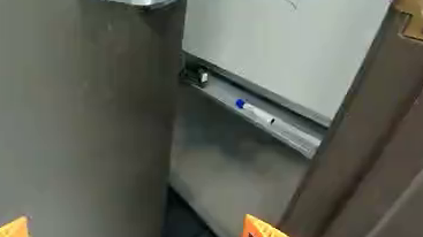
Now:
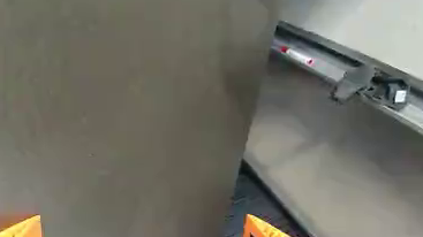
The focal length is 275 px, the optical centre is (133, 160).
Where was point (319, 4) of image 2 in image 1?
hidden
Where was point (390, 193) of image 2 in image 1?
[226, 154]
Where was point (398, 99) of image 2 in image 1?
[203, 79]
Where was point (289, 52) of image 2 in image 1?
hidden
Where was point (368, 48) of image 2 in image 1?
[186, 45]
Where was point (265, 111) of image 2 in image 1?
hidden
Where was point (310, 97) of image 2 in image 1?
hidden
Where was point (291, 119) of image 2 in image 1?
hidden
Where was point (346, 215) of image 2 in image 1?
[206, 178]
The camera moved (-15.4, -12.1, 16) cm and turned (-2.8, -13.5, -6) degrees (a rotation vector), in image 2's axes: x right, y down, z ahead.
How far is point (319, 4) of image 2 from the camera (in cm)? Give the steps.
Match in image 1: hidden, so can't triangulate
Estimated depth ≈ 75.5 cm
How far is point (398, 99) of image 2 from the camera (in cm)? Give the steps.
Match in image 1: (203, 79)
Lens distortion: too large to triangulate
Estimated depth ≈ 60.1 cm
